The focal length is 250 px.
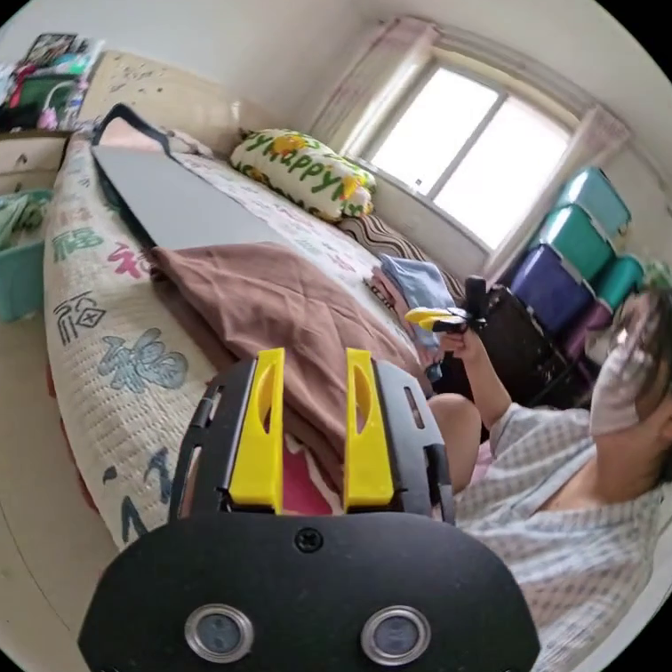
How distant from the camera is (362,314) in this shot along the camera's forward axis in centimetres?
42.6

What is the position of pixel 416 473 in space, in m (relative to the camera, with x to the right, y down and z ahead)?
(0.025, 0.040, 0.065)

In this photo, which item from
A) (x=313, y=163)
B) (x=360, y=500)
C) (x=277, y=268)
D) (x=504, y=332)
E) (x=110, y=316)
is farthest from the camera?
(x=313, y=163)

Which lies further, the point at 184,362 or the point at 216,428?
the point at 184,362

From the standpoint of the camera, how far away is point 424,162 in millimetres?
1895

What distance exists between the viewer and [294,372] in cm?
27.9

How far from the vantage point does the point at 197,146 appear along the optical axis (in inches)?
50.89

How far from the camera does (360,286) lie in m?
0.847

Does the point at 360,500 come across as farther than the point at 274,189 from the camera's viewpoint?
No

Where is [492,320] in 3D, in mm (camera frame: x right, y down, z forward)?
(851, -88, 1207)

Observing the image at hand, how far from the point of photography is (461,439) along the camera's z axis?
0.519 meters

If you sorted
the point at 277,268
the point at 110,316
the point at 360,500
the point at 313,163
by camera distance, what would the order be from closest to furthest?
the point at 360,500
the point at 110,316
the point at 277,268
the point at 313,163

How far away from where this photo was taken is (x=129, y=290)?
9.89 inches

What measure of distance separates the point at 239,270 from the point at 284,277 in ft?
0.237

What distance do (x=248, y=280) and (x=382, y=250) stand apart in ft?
4.916

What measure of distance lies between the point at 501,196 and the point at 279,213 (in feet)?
6.142

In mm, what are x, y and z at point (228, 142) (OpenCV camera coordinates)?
(-904, -1712, 1668)

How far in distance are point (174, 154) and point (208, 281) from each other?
159.4 centimetres

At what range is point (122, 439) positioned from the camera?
0.467 ft

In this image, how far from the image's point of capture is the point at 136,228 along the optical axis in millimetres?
354

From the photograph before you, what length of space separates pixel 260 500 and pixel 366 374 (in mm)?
62

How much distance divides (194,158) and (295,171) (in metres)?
0.701
